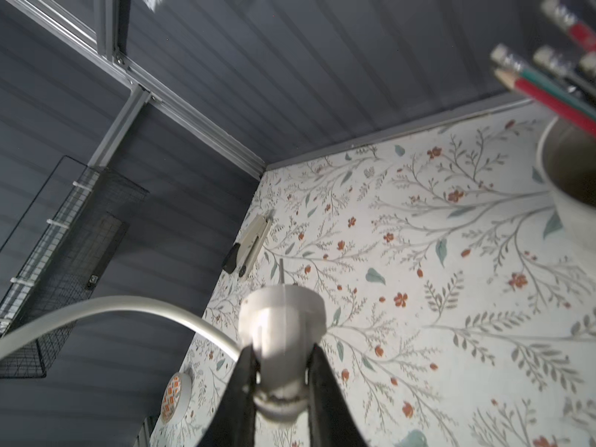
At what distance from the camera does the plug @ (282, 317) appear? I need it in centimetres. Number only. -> 8.0
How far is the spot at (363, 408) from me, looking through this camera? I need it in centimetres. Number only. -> 28.2
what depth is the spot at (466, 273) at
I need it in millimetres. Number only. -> 265
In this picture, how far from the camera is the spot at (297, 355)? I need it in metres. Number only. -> 0.079
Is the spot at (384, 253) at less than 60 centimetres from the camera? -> Yes
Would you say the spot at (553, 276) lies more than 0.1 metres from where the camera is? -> Yes
